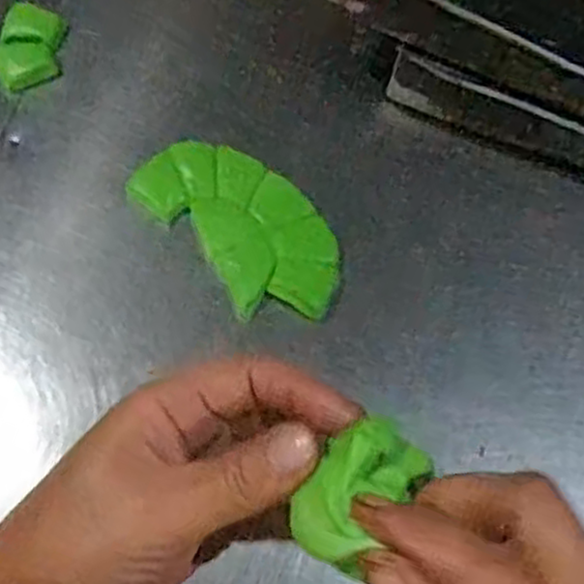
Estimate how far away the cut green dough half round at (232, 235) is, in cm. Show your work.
Opposite edges: (170, 145), (324, 317)
Physical size ≈ 20.7 cm
Apparent size = √((324 − 170)² + (317 − 145)²) = 231 px
Focal length ≈ 750 px
Depth = focal length × physical size / apparent size = 750 × 20.7 / 231 = 67.2 cm
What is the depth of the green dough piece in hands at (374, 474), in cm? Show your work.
Opposite edges: (399, 431), (310, 557)
Physical size ≈ 4.6 cm
Apparent size = √((399 − 310)² + (557 − 431)²) = 154 px
Depth = focal length × physical size / apparent size = 750 × 4.6 / 154 = 22.4 cm
